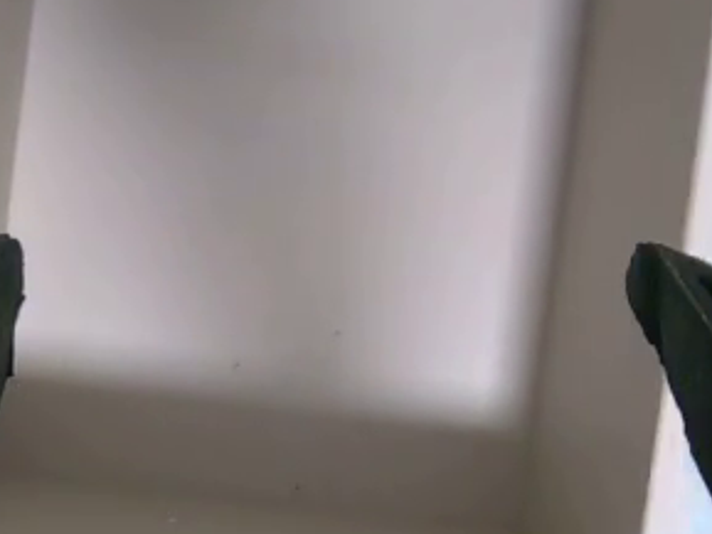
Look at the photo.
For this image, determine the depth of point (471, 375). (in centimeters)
It's about 50.0 centimeters away.

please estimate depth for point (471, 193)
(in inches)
It's 19.6 inches away.

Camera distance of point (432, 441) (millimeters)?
Approximately 495 millimeters.

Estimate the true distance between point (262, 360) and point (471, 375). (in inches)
The distance is about 5.0 inches.

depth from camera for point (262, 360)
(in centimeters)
Somewhere near 47.9 centimeters.

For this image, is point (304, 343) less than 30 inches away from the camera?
Yes.

